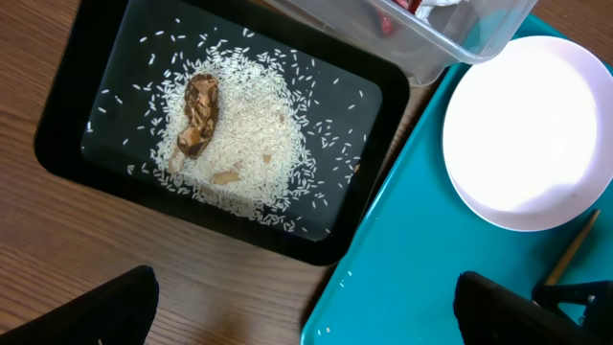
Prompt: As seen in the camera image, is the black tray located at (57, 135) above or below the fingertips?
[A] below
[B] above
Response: [B]

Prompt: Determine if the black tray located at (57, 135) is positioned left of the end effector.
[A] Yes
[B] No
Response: [A]

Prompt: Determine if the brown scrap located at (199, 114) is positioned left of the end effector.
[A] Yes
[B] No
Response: [A]

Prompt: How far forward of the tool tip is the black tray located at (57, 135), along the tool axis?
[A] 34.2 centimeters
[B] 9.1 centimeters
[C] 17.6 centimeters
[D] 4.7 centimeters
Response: [C]

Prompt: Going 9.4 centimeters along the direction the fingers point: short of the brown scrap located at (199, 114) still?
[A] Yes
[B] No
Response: [A]

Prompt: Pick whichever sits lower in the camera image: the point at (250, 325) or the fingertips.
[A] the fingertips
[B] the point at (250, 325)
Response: [B]

